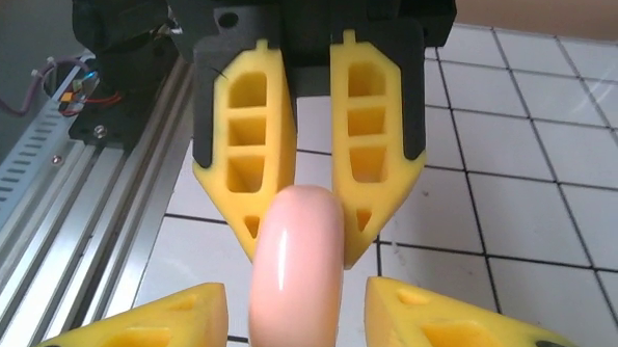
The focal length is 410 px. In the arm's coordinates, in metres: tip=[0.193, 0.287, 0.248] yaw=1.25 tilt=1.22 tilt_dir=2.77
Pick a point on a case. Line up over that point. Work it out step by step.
Case: pixel (295, 293)
Going straight down, the gripper lands at: (294, 302)
Offset right in the picture ≈ -0.001 m
Offset up in the picture ≈ -0.003 m
Picture right, in the arm's axes = (cos(yaw), sin(yaw)) = (cos(1.25), sin(1.25)) = (0.315, 0.949)
Picture up, in the arm's axes = (-sin(yaw), cos(yaw)) = (-0.949, 0.315)
Move = offset right · picture right + offset up · picture up = -0.001 · (0.315, 0.949) + (-0.003) · (-0.949, 0.315) = (0.003, -0.002) m
New position = tip + move = (0.193, 0.287) + (0.003, -0.002) = (0.196, 0.285) m
Length of the move = √(0.003² + (-0.002)²) = 0.004 m
Already lined up (within 0.02 m)? 0.004 < 0.02, so yes
